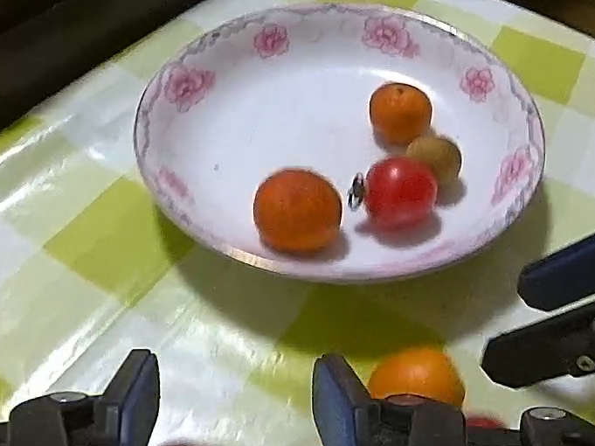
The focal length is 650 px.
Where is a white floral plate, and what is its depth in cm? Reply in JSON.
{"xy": [231, 64], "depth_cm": 32.9}
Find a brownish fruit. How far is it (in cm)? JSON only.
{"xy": [437, 157], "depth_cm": 26.2}
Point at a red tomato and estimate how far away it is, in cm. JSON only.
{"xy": [399, 191], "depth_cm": 24.9}
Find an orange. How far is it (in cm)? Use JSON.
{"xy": [415, 374], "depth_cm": 20.0}
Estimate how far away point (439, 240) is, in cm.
25.5
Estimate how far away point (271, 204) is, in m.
0.25
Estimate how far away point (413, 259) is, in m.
0.24
